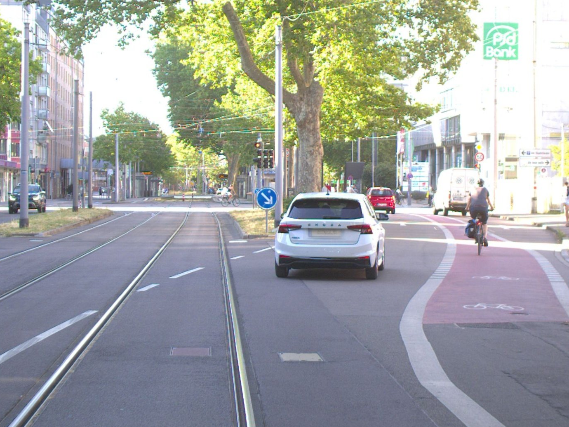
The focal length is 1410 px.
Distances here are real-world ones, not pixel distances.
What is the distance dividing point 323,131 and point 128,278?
103 feet

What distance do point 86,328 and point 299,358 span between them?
10.7ft

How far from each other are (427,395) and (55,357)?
3610 millimetres

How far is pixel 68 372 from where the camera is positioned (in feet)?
38.3

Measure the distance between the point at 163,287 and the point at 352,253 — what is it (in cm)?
325

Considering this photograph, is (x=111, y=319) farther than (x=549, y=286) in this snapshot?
No

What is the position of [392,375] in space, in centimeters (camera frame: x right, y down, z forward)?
(88, 131, 1156)

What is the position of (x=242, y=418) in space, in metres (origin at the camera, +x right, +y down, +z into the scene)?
(-0.29, 1.38, 9.56)

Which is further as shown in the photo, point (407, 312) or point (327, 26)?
point (327, 26)

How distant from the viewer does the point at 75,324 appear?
50.6 ft

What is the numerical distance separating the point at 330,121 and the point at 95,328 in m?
39.4

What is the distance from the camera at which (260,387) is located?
35.9ft

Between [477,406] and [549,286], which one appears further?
[549,286]

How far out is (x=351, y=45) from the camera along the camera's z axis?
45014 millimetres

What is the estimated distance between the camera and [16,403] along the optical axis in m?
9.96

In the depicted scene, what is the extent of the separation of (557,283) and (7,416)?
50.9 ft

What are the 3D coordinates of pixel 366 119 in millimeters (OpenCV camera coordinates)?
(3602, -4124, 62050)

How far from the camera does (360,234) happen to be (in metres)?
22.7

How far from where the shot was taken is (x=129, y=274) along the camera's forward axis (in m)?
24.3

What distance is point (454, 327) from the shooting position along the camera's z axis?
15.9 metres

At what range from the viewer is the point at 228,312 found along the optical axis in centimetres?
1711

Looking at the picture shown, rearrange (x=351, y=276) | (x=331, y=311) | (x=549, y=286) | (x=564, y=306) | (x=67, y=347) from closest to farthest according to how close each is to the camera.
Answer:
1. (x=67, y=347)
2. (x=331, y=311)
3. (x=564, y=306)
4. (x=549, y=286)
5. (x=351, y=276)

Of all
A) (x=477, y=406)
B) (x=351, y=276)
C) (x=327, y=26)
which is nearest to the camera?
(x=477, y=406)
